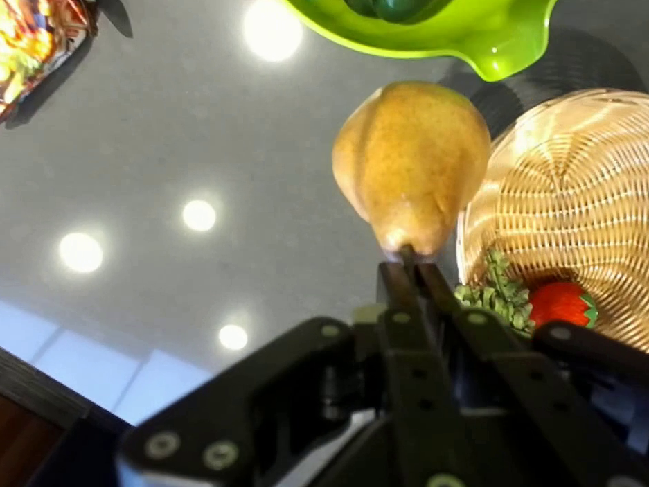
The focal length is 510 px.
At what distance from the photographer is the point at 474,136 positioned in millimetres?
203

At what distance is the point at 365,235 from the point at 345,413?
0.30 meters

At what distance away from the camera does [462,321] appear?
0.13m

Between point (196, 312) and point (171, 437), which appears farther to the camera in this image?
point (196, 312)

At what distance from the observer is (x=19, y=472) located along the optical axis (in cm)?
196.6

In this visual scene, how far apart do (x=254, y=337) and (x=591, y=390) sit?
403 mm

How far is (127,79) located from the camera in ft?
1.25

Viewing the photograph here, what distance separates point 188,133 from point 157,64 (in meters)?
0.05

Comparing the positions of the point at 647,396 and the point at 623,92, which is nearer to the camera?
the point at 647,396

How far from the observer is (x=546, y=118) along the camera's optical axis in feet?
1.01

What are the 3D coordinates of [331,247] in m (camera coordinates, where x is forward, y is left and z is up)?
(0.428, -0.006, -0.003)

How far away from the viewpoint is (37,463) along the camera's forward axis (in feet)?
6.65

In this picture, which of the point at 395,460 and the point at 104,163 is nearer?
the point at 395,460

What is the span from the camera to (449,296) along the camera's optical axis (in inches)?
5.62

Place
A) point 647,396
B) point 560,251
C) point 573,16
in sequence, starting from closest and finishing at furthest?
point 647,396 → point 573,16 → point 560,251

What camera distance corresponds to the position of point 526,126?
0.31m

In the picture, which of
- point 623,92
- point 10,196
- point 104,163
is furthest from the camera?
point 10,196

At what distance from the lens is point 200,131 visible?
0.39 meters

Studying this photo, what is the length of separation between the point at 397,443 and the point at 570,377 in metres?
0.06

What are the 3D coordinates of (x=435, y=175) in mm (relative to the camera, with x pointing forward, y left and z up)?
(193, -42, 26)

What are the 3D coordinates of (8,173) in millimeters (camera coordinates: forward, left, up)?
(437, 272, 60)

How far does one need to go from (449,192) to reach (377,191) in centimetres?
2.7
